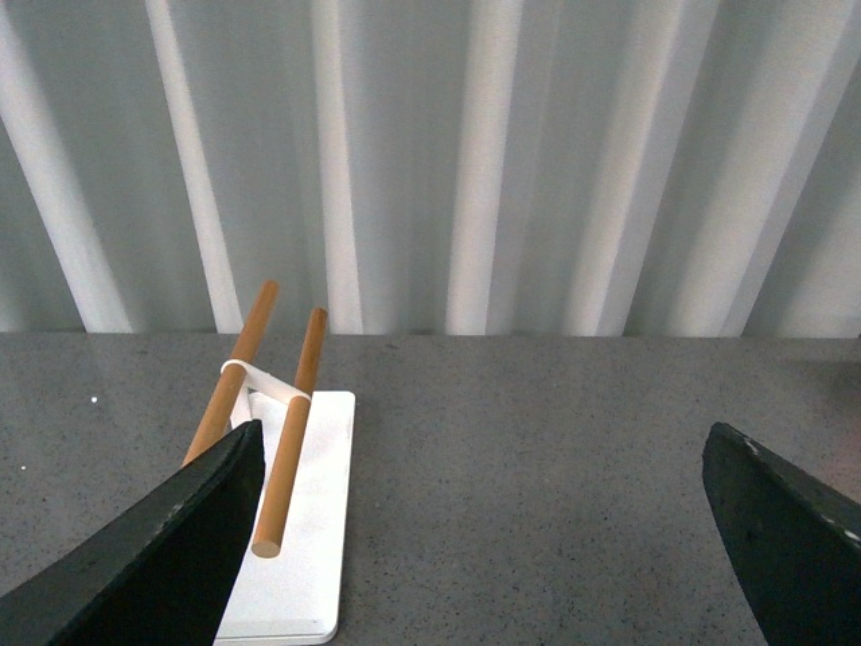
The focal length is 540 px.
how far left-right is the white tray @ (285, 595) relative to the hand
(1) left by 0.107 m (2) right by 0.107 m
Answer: (1) left by 0.107 m
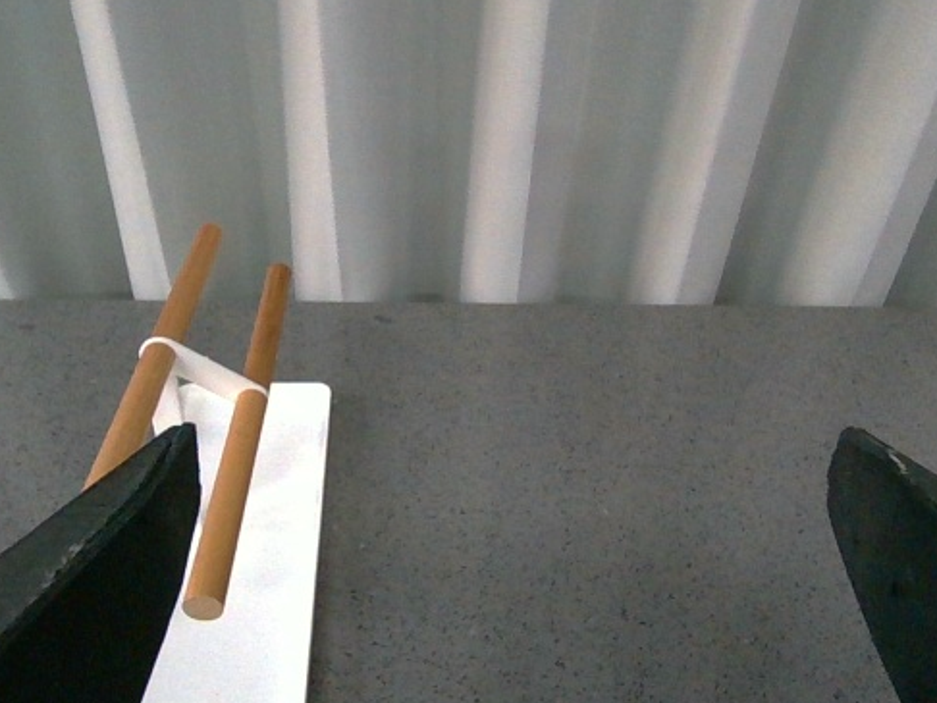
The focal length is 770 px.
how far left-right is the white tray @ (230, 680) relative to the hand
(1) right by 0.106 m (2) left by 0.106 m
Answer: (2) left by 0.106 m
